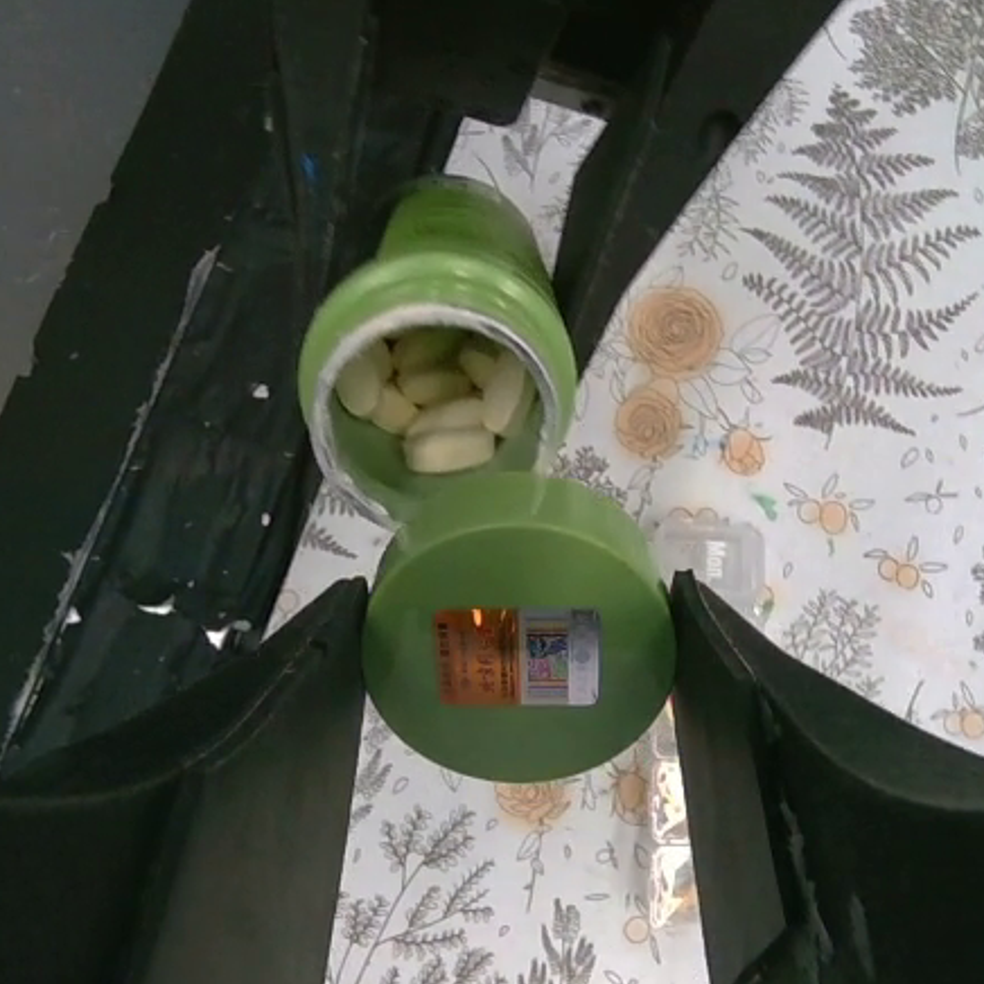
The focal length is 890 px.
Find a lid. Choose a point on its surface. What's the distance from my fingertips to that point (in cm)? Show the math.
Where the fingertips would meet: at (522, 602), depth ≈ 14.9 cm
Lid: at (517, 619), depth ≈ 13.2 cm
Ahead = object depth − fingertip depth = 13.2 − 14.9 = -1.7 cm
Right of the fingertips ≈ -0.1 cm
Down from the fingertips ≈ 0.0 cm
Total distance = √(ahead² + right² + down²) = √((-1.7)² + (-0.1)² + 0.0²) = 1.7 cm
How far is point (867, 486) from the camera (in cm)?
35.4
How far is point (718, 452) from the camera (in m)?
0.355
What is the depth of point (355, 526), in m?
0.346
